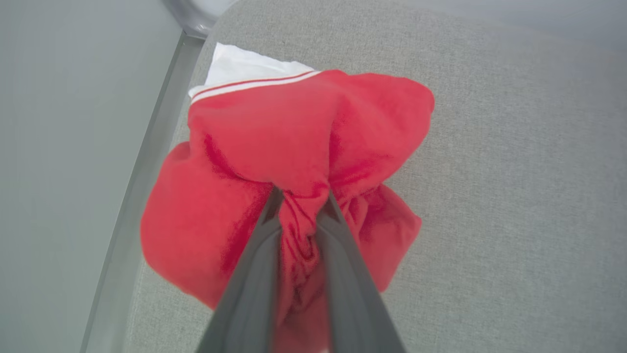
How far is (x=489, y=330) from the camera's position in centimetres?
19.8

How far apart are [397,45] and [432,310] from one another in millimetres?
260

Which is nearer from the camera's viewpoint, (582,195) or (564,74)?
(582,195)

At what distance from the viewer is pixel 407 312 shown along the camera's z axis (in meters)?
0.204

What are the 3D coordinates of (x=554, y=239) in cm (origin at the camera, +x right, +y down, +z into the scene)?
(21.6, 6.4, 20.6)

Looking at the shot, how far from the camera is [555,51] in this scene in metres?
0.252

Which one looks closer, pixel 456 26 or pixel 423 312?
pixel 423 312

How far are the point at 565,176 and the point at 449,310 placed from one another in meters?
0.167

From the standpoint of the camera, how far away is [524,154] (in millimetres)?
223

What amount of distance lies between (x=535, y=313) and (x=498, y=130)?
0.546 ft

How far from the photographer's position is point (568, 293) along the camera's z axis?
0.650ft

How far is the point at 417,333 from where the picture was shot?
0.202m

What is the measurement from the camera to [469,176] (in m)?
0.221

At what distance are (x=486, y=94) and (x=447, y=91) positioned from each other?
0.129 feet

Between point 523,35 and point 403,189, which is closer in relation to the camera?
point 403,189

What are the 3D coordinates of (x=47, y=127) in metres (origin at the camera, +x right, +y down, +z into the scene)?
(-0.342, -0.053, 0.288)

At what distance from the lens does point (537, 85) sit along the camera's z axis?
0.788ft

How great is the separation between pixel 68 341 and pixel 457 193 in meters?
0.617

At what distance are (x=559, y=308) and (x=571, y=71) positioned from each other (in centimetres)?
24.2

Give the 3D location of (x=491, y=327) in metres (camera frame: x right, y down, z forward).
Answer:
(0.152, 0.137, 0.198)

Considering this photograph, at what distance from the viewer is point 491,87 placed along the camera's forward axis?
0.788 ft
